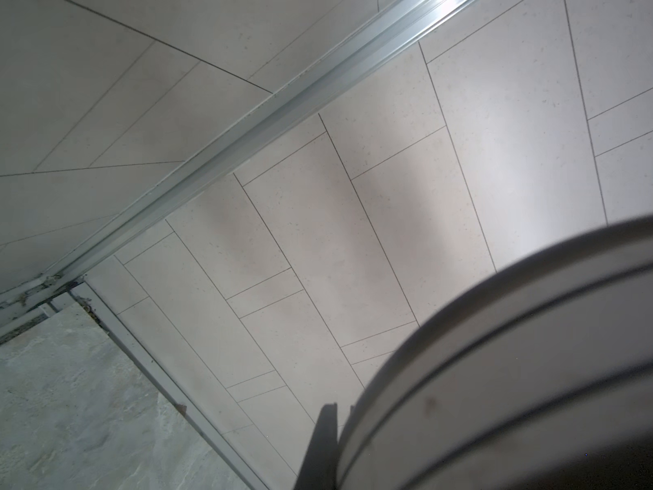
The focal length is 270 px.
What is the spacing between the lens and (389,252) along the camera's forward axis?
367 mm

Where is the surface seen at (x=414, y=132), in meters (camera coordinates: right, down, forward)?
(0.099, -0.117, 0.311)

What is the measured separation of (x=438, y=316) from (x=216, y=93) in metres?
0.25

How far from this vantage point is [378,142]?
32.2 cm

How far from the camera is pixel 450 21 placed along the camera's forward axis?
0.27 meters

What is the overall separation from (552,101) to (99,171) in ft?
1.41

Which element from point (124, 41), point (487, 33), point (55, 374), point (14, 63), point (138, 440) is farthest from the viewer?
point (138, 440)

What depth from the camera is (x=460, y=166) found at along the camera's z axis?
1.027 ft

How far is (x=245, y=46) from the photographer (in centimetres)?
19.8

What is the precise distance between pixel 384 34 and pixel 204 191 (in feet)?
0.92

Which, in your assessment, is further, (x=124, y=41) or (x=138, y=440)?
(x=138, y=440)

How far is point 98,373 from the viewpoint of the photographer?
424mm

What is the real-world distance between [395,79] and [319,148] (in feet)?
0.35

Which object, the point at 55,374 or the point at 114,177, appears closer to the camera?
the point at 114,177

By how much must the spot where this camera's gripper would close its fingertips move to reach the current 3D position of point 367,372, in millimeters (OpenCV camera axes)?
(66, 146, 356)

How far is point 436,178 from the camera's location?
0.32m

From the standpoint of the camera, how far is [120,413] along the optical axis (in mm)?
427

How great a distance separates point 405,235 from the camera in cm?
35.4

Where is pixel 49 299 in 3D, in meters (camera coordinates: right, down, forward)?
(-0.421, 0.079, 0.431)

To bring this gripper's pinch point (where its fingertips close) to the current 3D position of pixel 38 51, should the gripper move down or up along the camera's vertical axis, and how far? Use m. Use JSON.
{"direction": "up", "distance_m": 0.130}

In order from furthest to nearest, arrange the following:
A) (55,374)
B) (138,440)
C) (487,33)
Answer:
(138,440) → (55,374) → (487,33)

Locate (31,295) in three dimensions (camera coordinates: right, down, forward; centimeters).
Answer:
(-43.5, 6.9, 41.9)

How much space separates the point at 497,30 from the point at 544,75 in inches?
2.45

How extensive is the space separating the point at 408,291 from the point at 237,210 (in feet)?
0.86

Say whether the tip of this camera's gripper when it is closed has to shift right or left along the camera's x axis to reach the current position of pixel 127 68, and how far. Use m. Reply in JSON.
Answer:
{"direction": "left", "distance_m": 0.110}

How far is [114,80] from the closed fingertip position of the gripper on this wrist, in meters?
0.20

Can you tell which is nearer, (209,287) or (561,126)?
(561,126)
